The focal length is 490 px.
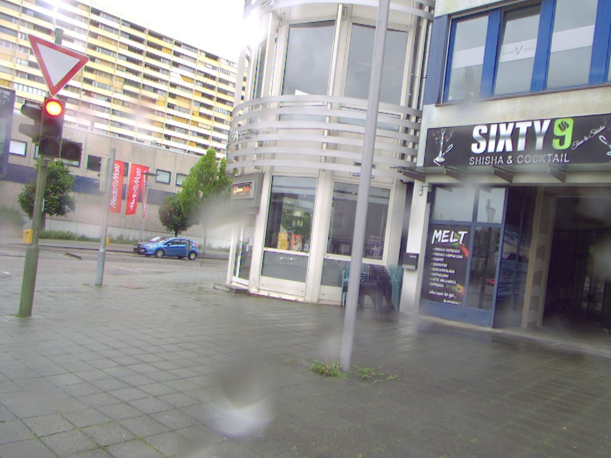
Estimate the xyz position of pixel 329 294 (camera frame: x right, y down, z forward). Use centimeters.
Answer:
(65, 165, 1251)

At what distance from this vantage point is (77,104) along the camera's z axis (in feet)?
25.6

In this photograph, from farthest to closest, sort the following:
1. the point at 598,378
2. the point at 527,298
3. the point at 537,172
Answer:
the point at 527,298 → the point at 537,172 → the point at 598,378

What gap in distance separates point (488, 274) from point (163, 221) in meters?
49.1

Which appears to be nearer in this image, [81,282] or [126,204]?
[81,282]

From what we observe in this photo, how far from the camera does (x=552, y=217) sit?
39.0 ft

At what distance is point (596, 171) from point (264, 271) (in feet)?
27.3

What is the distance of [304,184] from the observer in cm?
1290

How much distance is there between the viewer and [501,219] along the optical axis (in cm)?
1036

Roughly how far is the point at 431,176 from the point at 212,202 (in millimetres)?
34501

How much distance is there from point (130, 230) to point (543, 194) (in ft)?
172

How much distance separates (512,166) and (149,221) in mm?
53765

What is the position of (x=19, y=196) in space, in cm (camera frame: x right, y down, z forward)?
(-2526, -265, 4594)

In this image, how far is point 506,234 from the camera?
10312 mm

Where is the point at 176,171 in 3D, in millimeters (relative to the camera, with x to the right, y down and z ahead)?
(-15165, -6561, 60043)

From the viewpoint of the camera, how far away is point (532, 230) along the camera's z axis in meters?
11.4

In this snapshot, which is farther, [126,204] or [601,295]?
[126,204]

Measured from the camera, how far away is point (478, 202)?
422 inches

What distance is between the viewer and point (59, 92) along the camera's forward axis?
25.2 feet

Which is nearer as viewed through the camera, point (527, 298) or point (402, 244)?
point (527, 298)

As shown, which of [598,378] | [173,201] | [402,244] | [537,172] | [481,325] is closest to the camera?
[598,378]

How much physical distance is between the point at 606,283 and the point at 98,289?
51.7ft

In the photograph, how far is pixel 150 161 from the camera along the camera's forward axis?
2293 inches
